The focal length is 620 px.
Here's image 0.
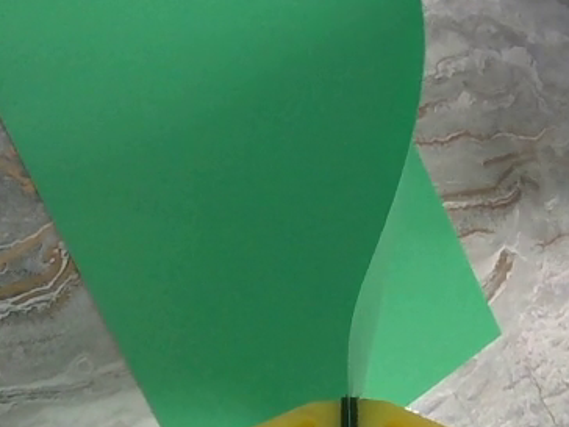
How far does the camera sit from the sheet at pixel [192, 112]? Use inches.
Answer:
6.1
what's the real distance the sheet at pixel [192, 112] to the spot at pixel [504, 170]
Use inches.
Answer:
3.8
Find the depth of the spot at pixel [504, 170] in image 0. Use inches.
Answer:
7.3
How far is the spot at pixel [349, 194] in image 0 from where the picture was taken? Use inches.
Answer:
6.5
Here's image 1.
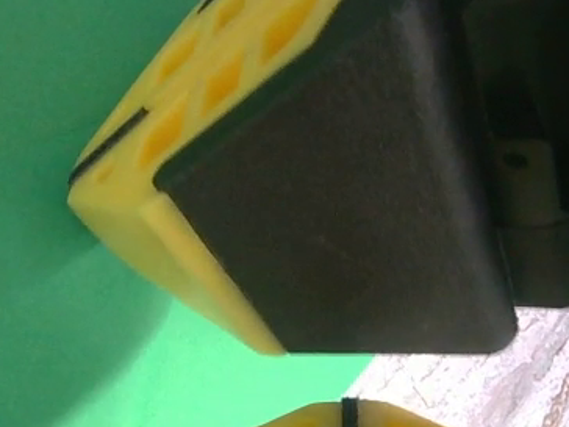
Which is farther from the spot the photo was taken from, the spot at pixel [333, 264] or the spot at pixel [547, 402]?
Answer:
spot at pixel [547, 402]
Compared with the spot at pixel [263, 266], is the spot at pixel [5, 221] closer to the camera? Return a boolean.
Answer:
false
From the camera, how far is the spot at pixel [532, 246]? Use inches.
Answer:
3.2
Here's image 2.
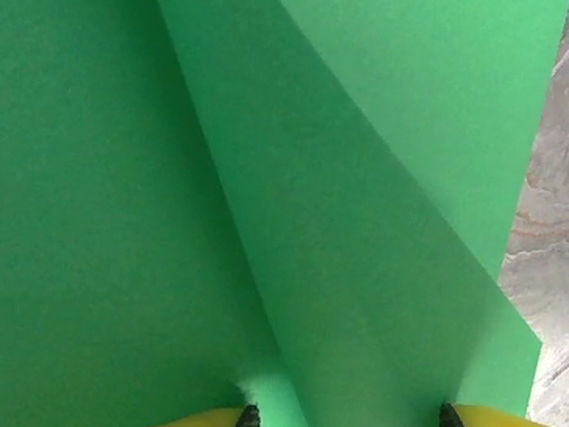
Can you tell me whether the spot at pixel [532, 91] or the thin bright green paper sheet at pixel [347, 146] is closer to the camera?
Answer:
thin bright green paper sheet at pixel [347, 146]
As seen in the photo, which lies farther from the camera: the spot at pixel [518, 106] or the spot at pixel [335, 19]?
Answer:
spot at pixel [518, 106]
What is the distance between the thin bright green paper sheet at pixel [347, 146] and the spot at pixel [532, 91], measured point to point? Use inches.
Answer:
2.0
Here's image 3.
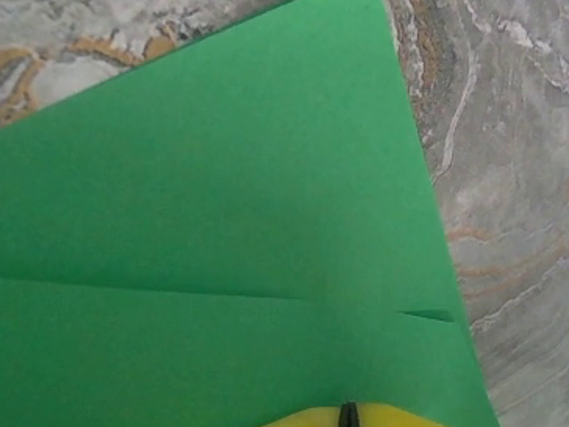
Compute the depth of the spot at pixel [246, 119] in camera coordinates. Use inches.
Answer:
3.0
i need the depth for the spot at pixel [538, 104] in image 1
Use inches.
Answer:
2.6
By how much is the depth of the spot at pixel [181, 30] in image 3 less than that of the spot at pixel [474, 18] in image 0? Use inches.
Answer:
4.6
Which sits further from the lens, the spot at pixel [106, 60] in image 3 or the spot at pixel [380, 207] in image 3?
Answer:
spot at pixel [380, 207] in image 3
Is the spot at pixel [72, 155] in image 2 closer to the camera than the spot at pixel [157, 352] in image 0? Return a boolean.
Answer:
true
